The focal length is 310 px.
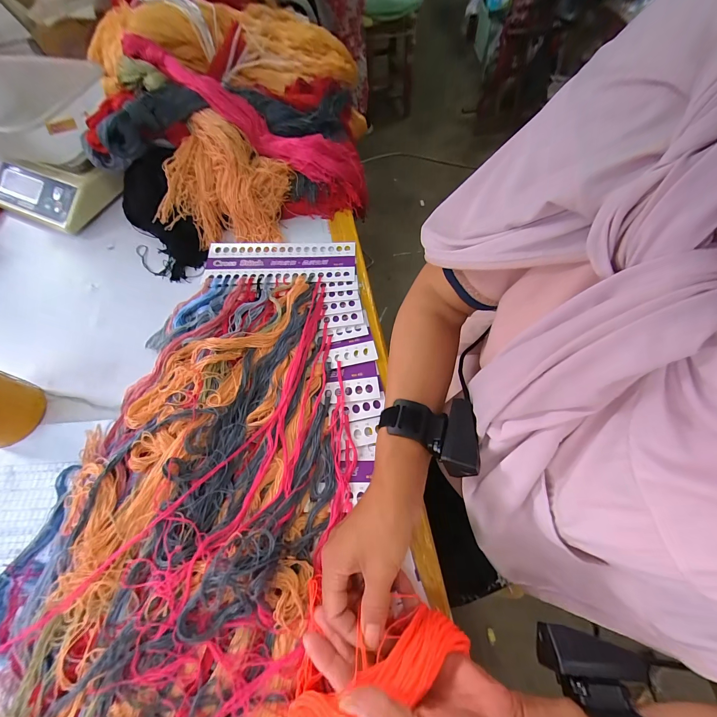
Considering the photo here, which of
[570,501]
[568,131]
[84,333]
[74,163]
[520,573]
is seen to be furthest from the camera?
[74,163]

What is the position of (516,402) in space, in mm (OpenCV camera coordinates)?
(109, 30, 213)

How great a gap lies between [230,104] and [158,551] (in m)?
0.681

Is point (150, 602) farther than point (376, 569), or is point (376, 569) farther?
point (150, 602)

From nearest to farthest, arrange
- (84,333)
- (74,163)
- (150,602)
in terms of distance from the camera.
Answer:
(150,602) → (84,333) → (74,163)

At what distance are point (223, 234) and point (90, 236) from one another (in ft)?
0.839

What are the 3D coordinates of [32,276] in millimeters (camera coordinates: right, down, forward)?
(-561, -140, 531)

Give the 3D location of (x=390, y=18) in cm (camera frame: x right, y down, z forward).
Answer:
(13.8, -145.6, 132.2)

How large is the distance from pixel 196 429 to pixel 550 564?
1.405ft

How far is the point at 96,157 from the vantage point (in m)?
0.535

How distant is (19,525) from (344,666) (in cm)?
39.7

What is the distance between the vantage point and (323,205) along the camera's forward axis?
1.787 ft

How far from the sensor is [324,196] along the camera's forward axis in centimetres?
53.7

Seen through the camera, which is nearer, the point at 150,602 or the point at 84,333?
the point at 150,602

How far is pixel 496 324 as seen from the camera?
271 mm

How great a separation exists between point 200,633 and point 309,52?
98.0 cm

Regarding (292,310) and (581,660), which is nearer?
(581,660)

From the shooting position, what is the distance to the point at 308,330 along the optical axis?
0.434 meters

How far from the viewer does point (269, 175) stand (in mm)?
505

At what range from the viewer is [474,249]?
0.237m

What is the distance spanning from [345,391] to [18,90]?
86.8cm

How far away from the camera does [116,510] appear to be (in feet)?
1.075

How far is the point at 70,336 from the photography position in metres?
0.463
